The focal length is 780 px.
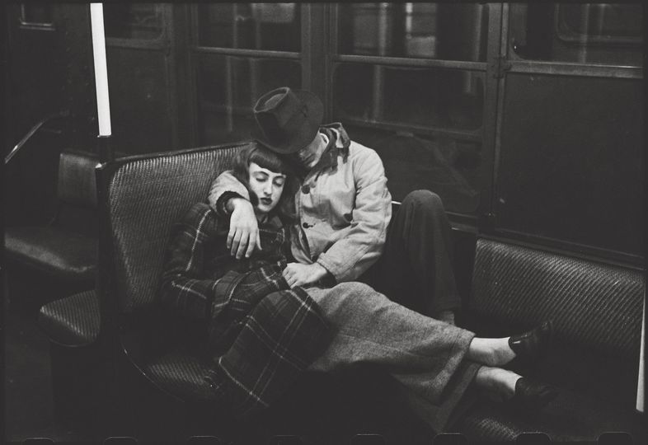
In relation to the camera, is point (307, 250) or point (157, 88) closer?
point (307, 250)

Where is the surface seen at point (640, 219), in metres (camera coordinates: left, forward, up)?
(-1.10, 2.71, 0.01)

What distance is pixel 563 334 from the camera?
105 inches

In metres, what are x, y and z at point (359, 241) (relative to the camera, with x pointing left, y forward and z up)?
(-0.13, 2.79, -0.07)

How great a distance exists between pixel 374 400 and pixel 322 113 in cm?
108

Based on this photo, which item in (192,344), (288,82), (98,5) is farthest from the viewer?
(288,82)

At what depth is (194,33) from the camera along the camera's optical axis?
4215 mm

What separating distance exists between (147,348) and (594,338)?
1521 mm

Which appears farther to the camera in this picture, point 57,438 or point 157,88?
point 157,88

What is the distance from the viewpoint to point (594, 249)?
2846 millimetres

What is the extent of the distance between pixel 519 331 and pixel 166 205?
1367 millimetres

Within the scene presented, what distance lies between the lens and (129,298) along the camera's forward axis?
269 cm

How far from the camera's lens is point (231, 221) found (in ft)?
9.03

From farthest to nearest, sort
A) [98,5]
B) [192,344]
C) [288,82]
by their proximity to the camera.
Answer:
[288,82] → [192,344] → [98,5]

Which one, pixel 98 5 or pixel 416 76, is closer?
pixel 98 5

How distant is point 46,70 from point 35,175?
0.70 m

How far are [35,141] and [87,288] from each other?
1.75 m

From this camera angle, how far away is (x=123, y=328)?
269 centimetres

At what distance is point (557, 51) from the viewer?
281 cm

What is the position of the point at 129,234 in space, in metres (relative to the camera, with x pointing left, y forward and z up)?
(0.67, 2.69, -0.04)

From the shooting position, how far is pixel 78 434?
3.04 metres

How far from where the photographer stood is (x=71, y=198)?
14.4 feet

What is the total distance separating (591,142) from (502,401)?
1.00 metres
